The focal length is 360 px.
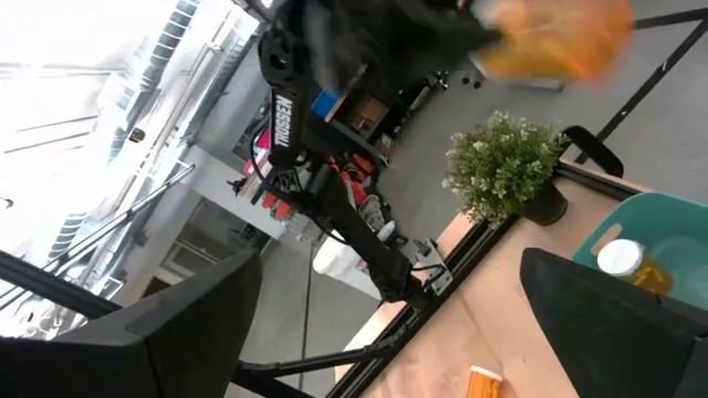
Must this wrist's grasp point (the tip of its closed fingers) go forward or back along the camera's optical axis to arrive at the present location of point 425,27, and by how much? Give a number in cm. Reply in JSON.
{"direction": "forward", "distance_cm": 11.1}

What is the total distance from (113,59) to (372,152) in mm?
2858

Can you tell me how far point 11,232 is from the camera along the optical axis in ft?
10.870

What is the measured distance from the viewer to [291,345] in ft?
11.870

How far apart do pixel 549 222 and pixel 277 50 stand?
52.0 cm

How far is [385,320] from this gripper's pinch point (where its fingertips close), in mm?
811

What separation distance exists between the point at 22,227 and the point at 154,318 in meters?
4.615

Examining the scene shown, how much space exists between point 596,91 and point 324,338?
270.2 centimetres

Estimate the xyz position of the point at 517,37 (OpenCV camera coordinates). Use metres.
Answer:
(0.103, -0.104, 0.225)

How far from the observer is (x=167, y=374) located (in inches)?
2.49

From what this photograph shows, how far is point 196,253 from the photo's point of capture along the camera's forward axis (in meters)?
5.048

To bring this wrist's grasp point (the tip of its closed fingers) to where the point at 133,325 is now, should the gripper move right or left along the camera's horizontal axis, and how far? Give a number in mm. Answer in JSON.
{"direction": "left", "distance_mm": 49}

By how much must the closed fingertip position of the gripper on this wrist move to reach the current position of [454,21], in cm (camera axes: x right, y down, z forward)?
(4.8, -12.5, 10.1)

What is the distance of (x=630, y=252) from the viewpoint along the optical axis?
0.397m

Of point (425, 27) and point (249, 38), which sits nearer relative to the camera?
point (425, 27)

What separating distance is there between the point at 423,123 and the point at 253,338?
11.868 feet

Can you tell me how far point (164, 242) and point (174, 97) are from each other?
1983mm

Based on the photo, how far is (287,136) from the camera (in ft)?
1.524

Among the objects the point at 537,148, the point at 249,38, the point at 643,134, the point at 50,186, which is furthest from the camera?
the point at 249,38

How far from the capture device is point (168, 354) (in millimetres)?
63

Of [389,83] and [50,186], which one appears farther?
[50,186]

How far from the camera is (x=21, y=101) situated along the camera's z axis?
2744 mm

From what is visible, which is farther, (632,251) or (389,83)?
(632,251)

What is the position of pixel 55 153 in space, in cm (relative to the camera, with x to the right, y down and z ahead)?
(-292.1, -47.1, 344.7)

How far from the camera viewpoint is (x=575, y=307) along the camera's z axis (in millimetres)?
83

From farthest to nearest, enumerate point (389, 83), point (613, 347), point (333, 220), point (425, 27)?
1. point (333, 220)
2. point (389, 83)
3. point (425, 27)
4. point (613, 347)

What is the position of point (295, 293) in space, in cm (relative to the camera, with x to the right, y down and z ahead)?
(-73.8, 115.1, 445.3)
